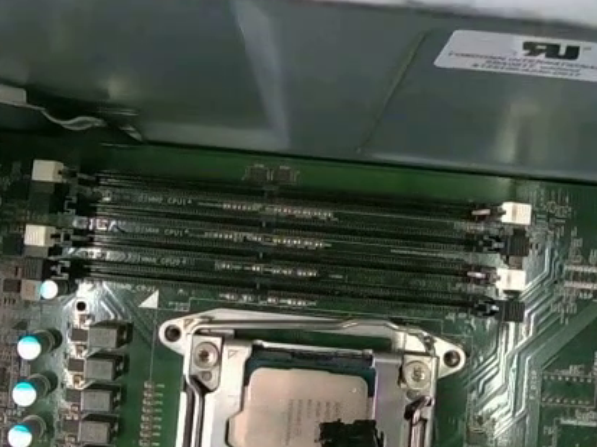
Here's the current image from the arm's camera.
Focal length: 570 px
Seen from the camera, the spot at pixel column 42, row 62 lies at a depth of 125 mm.
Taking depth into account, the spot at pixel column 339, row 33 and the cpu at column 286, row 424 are 135 mm apart.
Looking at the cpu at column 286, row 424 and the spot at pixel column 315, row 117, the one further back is the cpu at column 286, row 424.
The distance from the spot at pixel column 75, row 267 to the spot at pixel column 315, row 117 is 102 mm.
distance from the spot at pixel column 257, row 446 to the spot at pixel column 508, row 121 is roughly 126 mm
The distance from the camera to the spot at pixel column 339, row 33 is 86 mm.
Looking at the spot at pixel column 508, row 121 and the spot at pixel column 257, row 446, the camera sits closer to the spot at pixel column 508, row 121.
